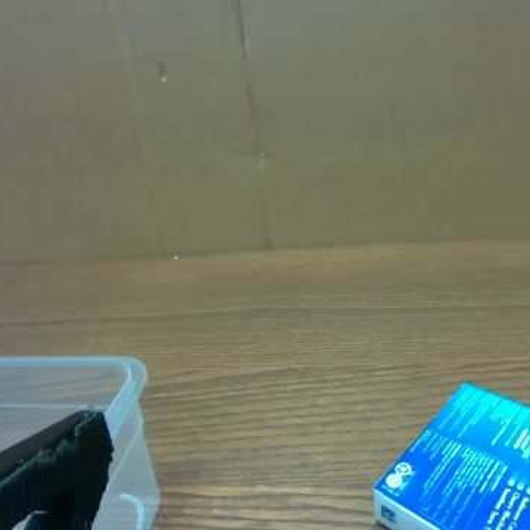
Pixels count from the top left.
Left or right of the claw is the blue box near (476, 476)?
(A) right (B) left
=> A
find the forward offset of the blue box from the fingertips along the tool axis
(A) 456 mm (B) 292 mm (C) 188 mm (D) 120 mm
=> D
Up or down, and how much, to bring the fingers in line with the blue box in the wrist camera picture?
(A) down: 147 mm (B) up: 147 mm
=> A
